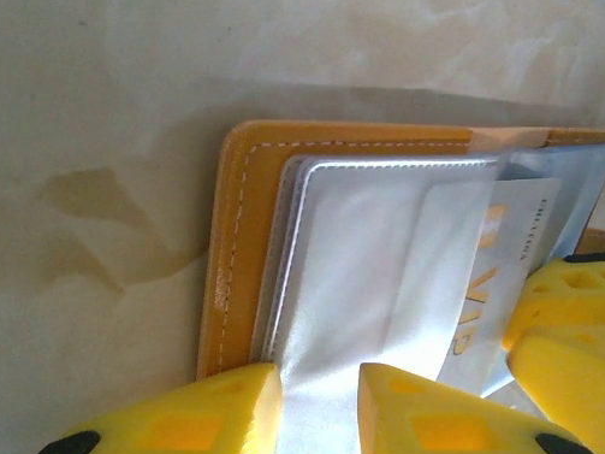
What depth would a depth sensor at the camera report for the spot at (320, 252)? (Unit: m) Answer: approximately 0.083 m
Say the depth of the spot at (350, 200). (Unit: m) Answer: approximately 0.082 m
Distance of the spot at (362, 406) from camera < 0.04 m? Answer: no
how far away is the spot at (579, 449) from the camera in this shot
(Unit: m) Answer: approximately 0.060 m
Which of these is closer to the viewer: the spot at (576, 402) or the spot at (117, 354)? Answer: the spot at (117, 354)
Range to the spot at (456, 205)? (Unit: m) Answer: approximately 0.103 m
